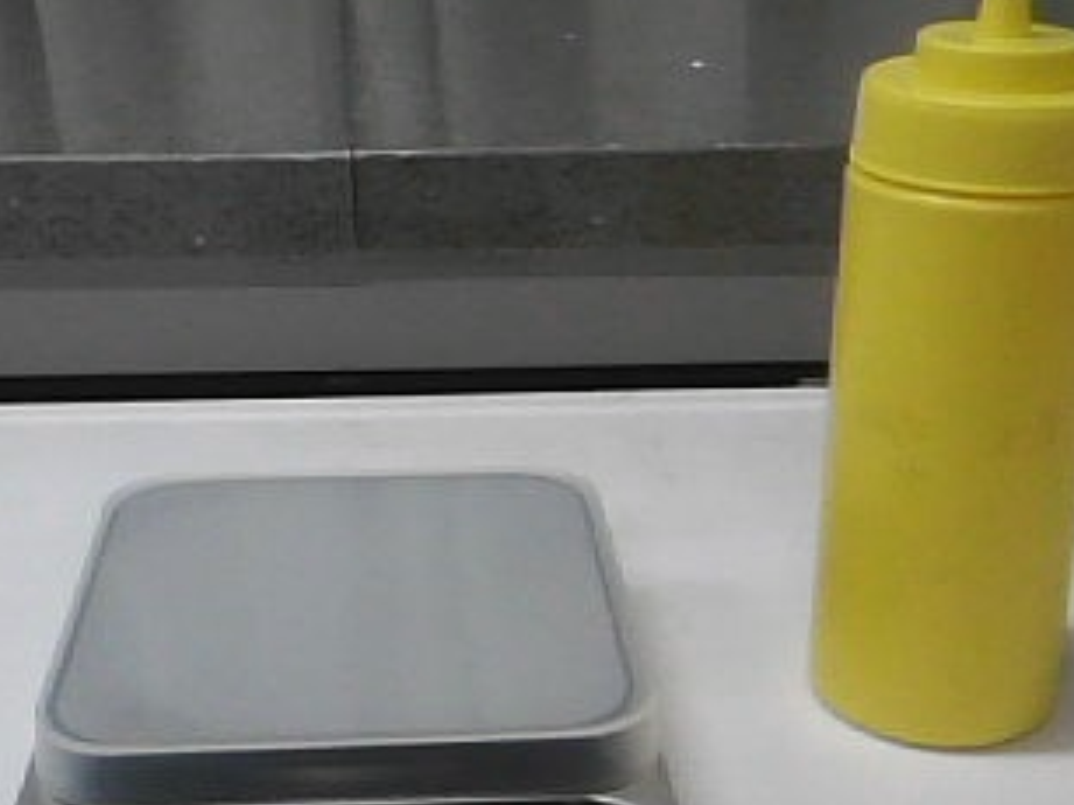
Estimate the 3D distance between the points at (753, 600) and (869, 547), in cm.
8.1
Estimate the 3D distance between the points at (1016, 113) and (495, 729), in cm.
17.6
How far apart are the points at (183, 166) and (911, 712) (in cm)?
34.0
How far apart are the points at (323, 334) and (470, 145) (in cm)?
9.7
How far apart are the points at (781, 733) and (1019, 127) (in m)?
0.159
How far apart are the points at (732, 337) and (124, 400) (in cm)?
23.7
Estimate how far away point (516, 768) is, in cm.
38.2
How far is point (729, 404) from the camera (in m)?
0.648
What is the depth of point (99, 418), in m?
0.642
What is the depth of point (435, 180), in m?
0.632
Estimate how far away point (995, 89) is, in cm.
37.9
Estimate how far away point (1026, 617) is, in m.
0.422
